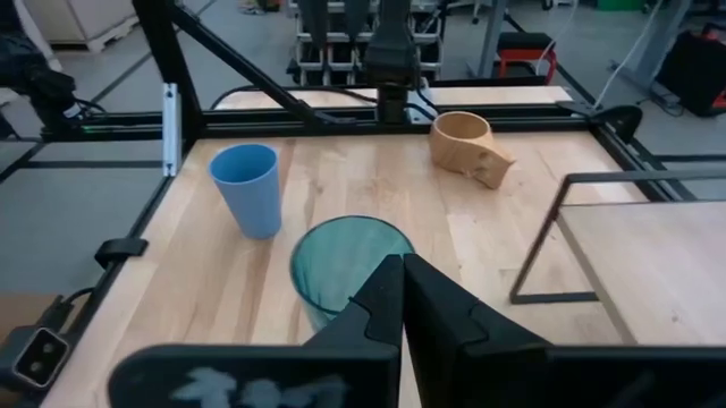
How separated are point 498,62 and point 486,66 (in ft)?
0.302

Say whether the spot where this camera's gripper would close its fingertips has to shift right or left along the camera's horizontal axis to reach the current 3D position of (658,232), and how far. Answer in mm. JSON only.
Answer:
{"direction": "right", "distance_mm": 222}

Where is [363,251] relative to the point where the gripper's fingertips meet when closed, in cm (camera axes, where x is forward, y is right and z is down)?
(19.2, -1.1, 1.9)

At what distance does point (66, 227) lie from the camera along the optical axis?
5.626 ft

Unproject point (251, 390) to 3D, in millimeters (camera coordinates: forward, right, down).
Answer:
(36, -11, 18)

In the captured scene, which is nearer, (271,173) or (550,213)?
(550,213)

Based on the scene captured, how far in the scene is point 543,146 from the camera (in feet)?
2.079

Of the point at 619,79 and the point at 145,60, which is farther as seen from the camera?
the point at 145,60

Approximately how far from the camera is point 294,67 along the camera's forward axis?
2.671 metres

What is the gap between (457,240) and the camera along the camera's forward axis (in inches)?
18.83

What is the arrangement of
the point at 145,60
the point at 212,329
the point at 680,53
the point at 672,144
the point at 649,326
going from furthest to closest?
the point at 145,60 → the point at 680,53 → the point at 672,144 → the point at 212,329 → the point at 649,326

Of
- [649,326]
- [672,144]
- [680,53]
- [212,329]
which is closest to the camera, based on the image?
[649,326]

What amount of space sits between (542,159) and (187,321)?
1.869 feet

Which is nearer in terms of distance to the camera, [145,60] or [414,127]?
[414,127]

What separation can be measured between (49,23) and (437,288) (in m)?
4.556

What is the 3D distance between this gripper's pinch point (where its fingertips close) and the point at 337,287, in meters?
0.217

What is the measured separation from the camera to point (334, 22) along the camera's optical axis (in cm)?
204.5

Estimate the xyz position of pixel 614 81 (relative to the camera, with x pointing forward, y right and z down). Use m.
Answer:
(2.731, 1.879, -0.938)

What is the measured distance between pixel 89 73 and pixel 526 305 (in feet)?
12.833

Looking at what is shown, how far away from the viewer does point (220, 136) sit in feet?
2.198

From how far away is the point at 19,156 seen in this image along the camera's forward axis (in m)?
2.171

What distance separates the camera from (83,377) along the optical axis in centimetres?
35.7

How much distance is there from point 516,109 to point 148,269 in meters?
0.664

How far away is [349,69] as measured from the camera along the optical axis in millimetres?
2223

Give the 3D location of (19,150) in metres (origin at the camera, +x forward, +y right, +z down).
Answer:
(2.223, -2.113, -0.339)

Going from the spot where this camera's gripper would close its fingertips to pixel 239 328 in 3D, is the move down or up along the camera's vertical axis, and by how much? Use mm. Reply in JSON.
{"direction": "down", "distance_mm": 114}

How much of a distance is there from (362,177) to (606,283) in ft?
1.252
